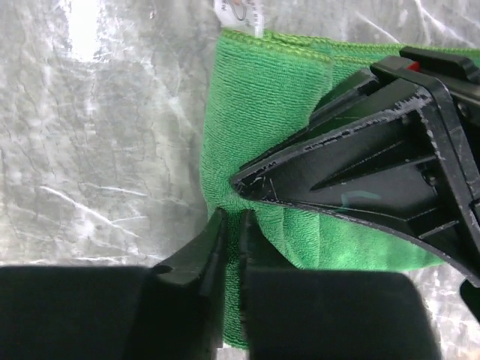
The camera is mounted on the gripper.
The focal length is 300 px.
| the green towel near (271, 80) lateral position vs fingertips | 16 millimeters right |
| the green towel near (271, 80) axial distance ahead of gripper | 34 millimeters |
